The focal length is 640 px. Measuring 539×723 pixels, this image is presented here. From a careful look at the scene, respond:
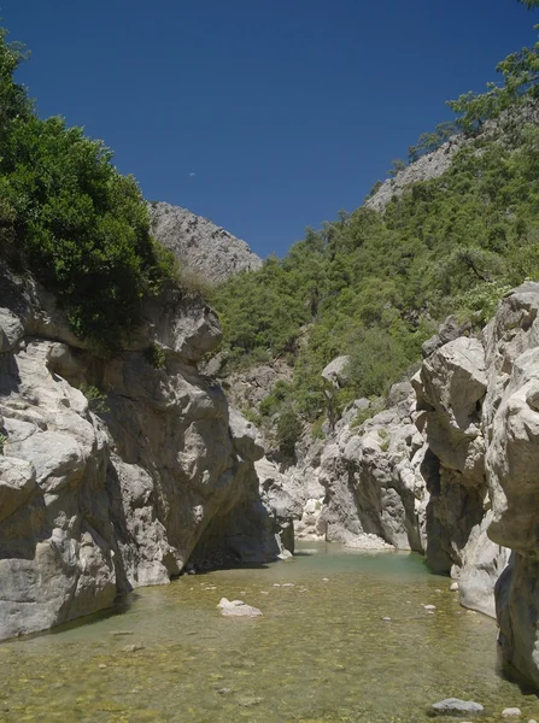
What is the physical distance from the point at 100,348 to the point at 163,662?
34.9 feet

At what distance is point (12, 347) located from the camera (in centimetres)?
1460

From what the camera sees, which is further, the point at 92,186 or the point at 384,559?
the point at 384,559

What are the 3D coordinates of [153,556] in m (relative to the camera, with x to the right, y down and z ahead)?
(-3.28, 5.52, 18.27)

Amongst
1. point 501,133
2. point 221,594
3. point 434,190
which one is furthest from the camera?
point 434,190

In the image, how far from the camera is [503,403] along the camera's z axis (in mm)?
8570

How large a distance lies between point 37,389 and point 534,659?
36.7 ft

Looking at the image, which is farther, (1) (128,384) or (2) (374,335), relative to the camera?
(2) (374,335)

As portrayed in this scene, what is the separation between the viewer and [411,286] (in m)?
59.0

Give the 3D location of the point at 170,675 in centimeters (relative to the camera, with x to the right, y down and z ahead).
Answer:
(-137, 437, 896)

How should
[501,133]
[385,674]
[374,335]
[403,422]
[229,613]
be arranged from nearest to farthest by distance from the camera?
1. [385,674]
2. [229,613]
3. [501,133]
4. [403,422]
5. [374,335]

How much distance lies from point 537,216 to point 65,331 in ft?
119

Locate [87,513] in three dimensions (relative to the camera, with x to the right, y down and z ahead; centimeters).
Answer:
(-390, 326, 1379)

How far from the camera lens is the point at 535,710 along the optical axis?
24.5 ft

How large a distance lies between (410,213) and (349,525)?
157 feet

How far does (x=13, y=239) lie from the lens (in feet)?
54.6

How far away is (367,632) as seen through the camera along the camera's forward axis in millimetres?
11773

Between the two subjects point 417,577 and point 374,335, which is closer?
point 417,577

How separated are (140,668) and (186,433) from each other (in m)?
11.8

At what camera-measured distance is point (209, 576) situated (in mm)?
20312

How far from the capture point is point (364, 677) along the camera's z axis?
8898 mm

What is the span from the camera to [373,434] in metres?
36.1

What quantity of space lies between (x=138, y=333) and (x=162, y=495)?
508cm
